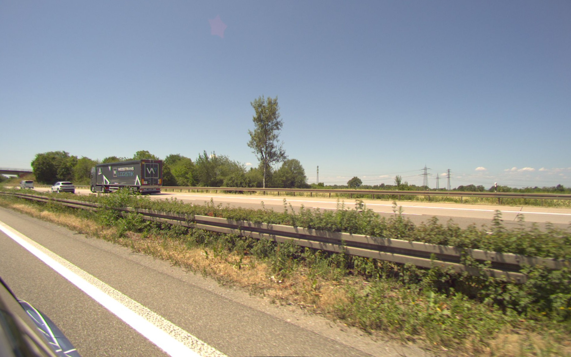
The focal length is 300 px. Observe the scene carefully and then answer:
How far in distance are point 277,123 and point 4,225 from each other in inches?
1078

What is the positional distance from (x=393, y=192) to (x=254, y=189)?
1993cm

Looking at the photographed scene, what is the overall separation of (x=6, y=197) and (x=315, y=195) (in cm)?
2565

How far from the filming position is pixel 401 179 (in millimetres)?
24534

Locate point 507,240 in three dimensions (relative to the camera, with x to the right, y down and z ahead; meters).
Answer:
(2.38, 0.64, 3.11)

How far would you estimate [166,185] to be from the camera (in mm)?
33387

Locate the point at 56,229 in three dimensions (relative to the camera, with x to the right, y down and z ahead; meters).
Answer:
(-7.28, 1.63, 9.61)

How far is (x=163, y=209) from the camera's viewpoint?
753 centimetres

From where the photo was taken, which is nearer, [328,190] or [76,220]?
[76,220]

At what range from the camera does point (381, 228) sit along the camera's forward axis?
9.50 meters

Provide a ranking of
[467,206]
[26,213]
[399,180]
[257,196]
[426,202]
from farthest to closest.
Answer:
[257,196], [399,180], [426,202], [467,206], [26,213]

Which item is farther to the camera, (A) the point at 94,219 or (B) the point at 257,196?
(B) the point at 257,196

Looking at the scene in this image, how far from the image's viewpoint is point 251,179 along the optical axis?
3860 centimetres

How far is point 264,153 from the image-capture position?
1503 inches

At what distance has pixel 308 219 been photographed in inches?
486

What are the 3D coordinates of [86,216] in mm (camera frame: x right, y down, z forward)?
(-7453, 1435, 11350)

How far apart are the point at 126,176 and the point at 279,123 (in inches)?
769

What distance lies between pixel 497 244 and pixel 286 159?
34.4 meters

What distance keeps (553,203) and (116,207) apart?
23701 mm

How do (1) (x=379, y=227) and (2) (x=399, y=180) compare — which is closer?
(1) (x=379, y=227)

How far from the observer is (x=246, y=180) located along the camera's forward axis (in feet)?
124

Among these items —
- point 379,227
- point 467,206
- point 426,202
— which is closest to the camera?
point 379,227

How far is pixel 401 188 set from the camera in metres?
24.2
